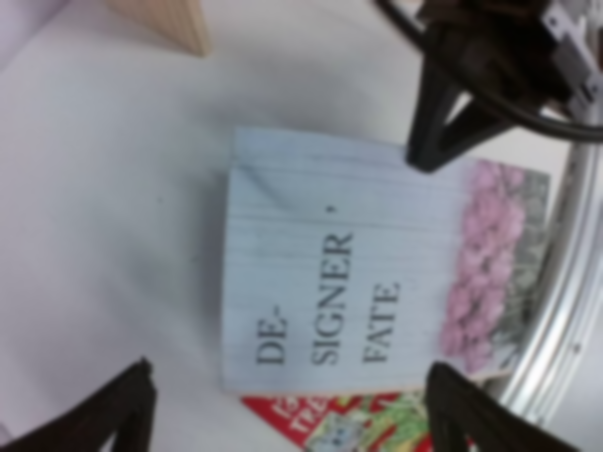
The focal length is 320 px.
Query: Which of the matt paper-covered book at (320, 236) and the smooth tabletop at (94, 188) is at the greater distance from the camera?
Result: the smooth tabletop
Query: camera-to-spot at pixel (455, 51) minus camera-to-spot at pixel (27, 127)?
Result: -16.5 centimeters
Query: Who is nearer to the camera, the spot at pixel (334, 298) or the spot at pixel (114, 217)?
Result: the spot at pixel (334, 298)
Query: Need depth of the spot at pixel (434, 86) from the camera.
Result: 14.2 centimeters
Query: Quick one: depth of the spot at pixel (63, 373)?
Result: 23.3 centimeters
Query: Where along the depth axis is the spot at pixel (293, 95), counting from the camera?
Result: 29.2 centimeters
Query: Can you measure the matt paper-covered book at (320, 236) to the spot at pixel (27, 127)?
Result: 37.4 centimeters
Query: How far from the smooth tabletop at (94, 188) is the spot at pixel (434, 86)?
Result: 29.5 centimeters
